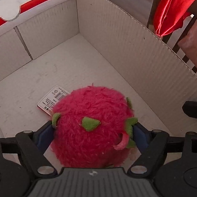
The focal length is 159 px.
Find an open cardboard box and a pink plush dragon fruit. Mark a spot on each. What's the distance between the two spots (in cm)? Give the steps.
Open cardboard box: at (115, 29), depth ≈ 18.6 cm
Pink plush dragon fruit: at (92, 127), depth ≈ 11.8 cm
Offset in the image plane ≈ 10.5 cm
Depth offset = 18.6 - 11.8 = 6.8 cm
Distance = √(offset in the image plane² + depth offset²) = √(10.5² + 6.8²) = 12.5 cm
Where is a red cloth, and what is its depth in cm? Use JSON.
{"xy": [172, 8], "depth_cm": 40.2}
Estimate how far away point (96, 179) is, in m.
0.06
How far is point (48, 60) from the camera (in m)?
0.26
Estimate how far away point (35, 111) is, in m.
0.22
